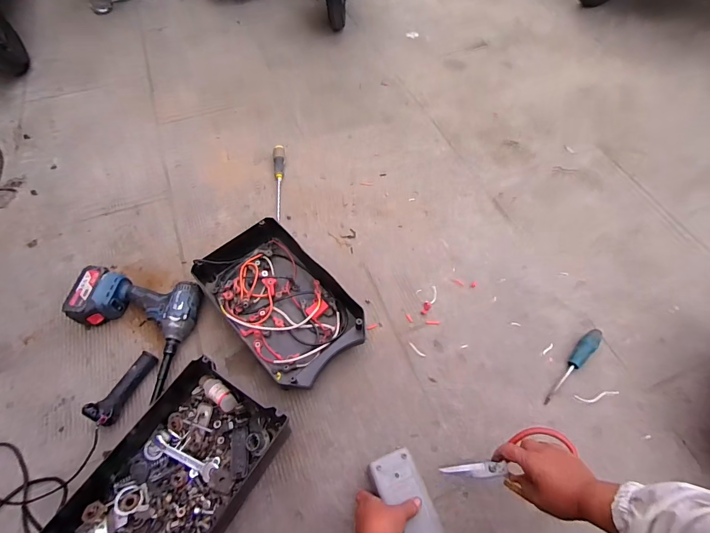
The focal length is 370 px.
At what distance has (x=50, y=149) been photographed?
40.49 inches

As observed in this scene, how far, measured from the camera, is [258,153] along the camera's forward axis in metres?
1.016

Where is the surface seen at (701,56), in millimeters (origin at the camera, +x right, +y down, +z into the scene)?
(1178, -711, 1242)

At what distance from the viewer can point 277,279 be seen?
802 millimetres

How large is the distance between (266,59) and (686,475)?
155.8cm

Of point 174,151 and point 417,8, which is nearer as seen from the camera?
point 174,151

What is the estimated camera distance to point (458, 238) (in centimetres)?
89.8

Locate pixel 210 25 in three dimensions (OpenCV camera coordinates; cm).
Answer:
(-54.7, -91.5, 138.8)

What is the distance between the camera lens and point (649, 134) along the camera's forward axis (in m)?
1.096

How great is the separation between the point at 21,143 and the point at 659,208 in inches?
68.98

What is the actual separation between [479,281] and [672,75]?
1.097 meters

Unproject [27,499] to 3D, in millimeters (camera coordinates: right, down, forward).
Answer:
(-536, 381, 598)

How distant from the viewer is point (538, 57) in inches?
51.46

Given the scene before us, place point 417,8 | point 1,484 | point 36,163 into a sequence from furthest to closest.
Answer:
1. point 417,8
2. point 36,163
3. point 1,484

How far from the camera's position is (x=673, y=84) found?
120.8 centimetres

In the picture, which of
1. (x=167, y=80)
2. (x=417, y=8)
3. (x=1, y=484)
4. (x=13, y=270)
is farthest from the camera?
(x=417, y=8)

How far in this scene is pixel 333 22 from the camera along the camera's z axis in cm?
125.8

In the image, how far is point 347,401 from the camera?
0.694 meters

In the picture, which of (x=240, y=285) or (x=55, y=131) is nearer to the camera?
(x=240, y=285)

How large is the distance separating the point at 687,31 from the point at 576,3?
0.384m

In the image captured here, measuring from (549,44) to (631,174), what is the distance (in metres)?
0.645

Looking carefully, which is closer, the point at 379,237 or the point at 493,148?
the point at 379,237

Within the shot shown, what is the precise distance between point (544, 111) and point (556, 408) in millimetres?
911
